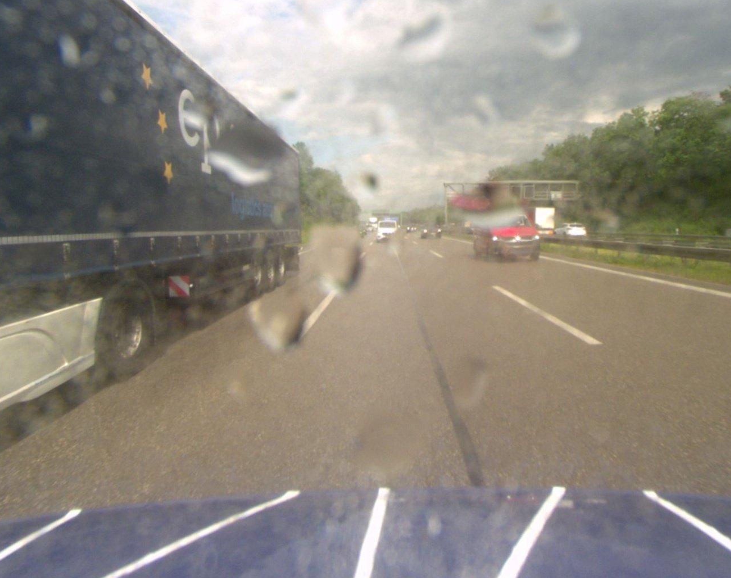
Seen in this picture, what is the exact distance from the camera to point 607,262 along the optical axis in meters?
17.1

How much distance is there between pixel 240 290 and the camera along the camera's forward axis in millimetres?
10824

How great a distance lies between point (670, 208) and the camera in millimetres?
62686

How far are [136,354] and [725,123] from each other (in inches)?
2513

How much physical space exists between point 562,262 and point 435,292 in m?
8.90

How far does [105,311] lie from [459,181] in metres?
75.2

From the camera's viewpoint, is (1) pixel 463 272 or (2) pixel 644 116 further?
(2) pixel 644 116

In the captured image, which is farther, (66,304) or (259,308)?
(259,308)

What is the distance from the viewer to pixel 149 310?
7342 mm

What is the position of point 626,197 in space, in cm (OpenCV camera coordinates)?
(4029, -1415, 7669)

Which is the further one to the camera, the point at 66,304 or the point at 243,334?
the point at 243,334

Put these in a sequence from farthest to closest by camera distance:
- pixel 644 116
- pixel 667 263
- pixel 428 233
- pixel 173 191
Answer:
pixel 644 116, pixel 428 233, pixel 667 263, pixel 173 191

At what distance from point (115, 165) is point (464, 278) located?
11.2m

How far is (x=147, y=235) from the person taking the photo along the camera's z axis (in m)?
5.92

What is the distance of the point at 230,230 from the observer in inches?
356

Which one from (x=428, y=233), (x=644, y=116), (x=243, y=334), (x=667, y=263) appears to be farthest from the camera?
(x=644, y=116)

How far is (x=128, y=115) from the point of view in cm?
544

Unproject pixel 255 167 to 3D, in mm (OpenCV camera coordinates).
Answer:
(-2309, -2597, 10823)

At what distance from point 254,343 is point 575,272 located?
11267mm

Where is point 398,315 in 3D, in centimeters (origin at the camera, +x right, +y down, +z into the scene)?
(62, 44, 935)

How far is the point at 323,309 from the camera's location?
34.1ft

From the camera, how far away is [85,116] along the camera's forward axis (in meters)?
4.65

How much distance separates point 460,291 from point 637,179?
65.8 metres
